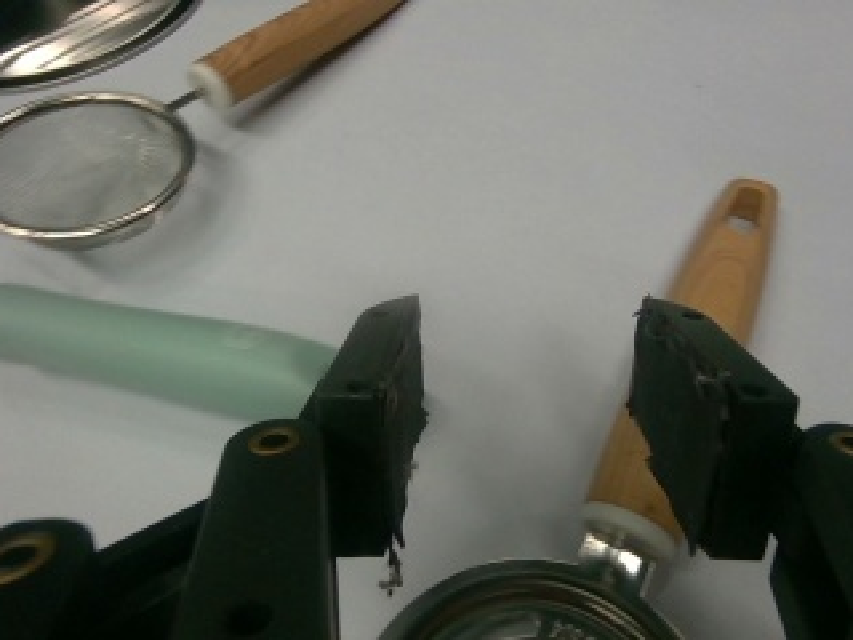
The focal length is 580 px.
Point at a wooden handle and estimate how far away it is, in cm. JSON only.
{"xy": [299, 33], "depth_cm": 23.8}
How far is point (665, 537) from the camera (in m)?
0.115
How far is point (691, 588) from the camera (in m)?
0.131
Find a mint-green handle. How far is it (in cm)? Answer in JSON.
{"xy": [238, 369], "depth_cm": 15.3}
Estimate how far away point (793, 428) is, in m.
0.069
